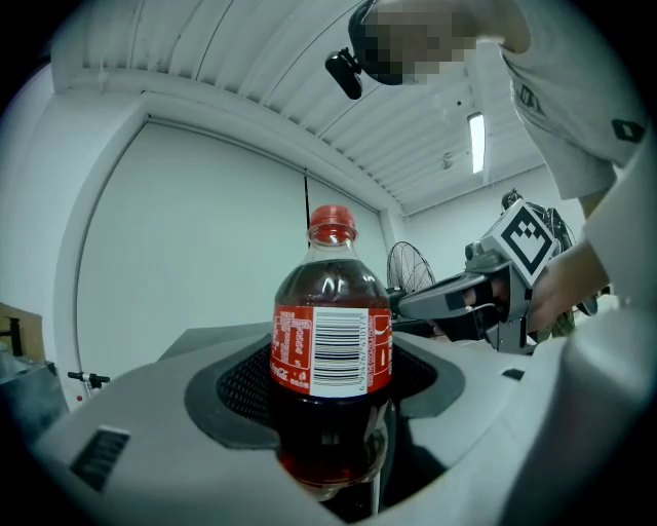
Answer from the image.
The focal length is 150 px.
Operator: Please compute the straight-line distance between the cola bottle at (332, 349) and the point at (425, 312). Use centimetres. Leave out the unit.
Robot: 13.6
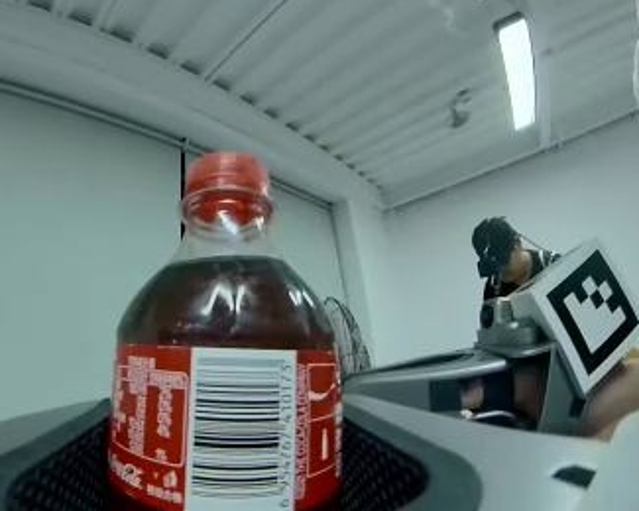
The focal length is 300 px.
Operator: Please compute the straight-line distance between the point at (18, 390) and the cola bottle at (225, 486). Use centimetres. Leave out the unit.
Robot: 129.5
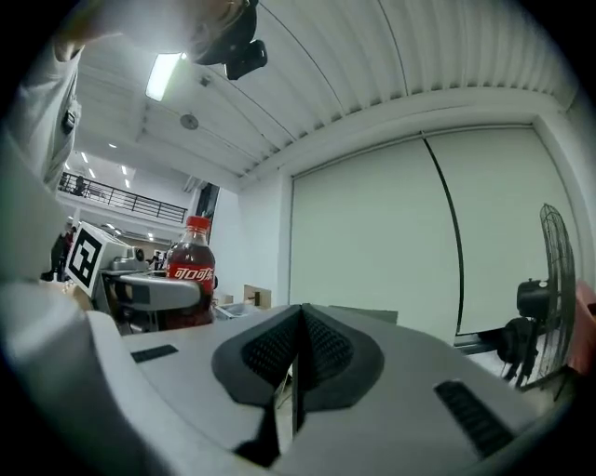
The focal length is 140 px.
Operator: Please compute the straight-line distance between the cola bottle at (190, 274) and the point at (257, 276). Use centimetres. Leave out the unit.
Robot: 174.2
